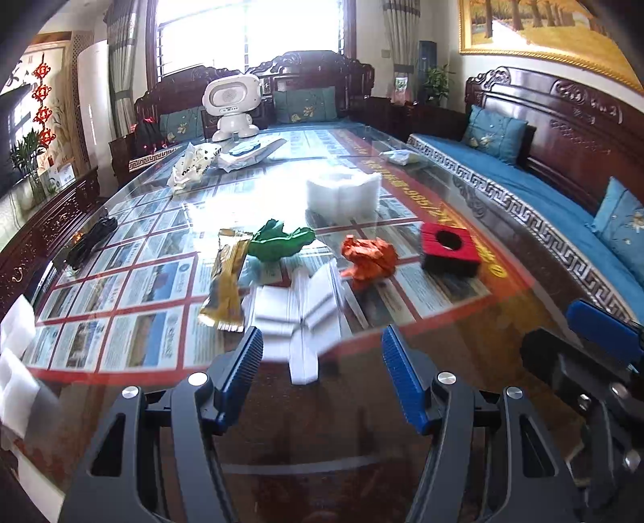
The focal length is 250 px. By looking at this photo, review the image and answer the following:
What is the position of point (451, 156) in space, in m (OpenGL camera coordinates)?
(0.642, 0.555, -1.025)

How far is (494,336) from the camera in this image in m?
0.18

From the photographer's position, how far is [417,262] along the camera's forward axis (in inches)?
10.48

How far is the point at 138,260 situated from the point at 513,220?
622 mm

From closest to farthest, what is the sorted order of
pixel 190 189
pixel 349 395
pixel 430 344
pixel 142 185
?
pixel 349 395, pixel 430 344, pixel 190 189, pixel 142 185

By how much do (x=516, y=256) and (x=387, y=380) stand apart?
0.891 feet

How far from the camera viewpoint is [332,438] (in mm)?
132

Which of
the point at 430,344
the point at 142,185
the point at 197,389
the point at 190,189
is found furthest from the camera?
the point at 142,185

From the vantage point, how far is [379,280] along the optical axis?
0.24 metres

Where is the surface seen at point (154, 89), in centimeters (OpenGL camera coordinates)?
(-152.9, 161.8, -139.3)

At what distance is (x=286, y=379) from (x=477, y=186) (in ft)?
3.53

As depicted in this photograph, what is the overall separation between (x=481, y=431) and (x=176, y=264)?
1.151ft

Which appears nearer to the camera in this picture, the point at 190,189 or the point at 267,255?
the point at 267,255

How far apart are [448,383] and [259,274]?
0.709 feet

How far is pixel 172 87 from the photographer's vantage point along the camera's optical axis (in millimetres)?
1442

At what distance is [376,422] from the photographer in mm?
140

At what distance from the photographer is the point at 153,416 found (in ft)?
0.19

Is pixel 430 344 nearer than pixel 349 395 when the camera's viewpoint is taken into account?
No

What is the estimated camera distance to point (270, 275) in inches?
9.93

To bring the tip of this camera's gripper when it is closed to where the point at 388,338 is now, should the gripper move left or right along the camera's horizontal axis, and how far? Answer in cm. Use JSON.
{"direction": "right", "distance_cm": 3.1}

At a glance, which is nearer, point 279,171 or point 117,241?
point 117,241

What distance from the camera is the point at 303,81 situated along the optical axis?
166.7 cm

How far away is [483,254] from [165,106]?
2.50 meters

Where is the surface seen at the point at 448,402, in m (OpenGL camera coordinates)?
(0.039, -0.041, -0.061)

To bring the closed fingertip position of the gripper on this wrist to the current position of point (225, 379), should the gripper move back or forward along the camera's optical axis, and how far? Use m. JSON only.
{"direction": "back", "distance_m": 0.055}

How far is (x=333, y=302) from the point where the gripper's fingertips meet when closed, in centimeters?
4.6

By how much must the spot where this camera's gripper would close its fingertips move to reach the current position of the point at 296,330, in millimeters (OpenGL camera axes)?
(-21, -14, -60)
